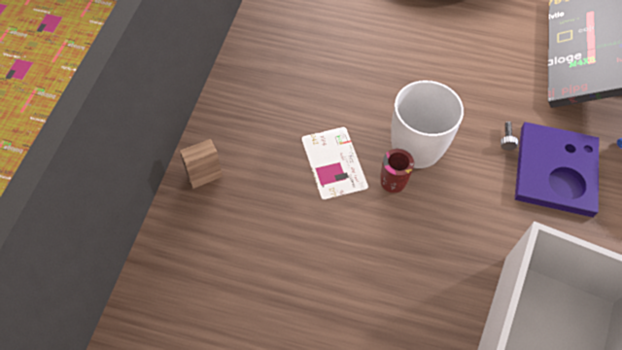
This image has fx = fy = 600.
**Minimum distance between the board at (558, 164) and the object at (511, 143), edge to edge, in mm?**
4 millimetres

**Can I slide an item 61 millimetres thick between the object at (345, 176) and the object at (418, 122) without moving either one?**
No

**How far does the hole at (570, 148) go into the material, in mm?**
11 millimetres

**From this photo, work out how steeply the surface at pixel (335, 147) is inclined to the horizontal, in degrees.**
0 degrees

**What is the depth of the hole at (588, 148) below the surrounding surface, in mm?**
4 millimetres

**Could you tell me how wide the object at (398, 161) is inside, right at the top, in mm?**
23 millimetres

